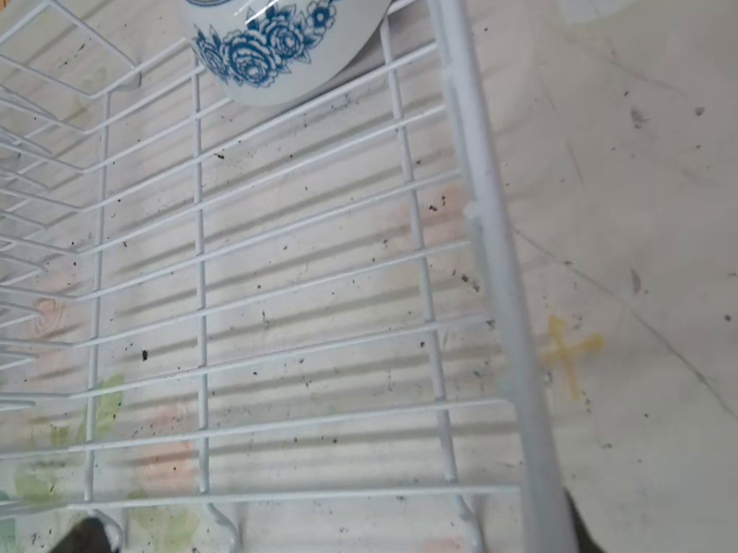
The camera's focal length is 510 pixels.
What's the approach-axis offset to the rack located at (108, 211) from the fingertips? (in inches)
about 10.1 in
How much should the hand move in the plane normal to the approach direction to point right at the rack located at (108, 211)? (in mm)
left by 137 mm, down by 43 mm
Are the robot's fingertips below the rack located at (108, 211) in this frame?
yes
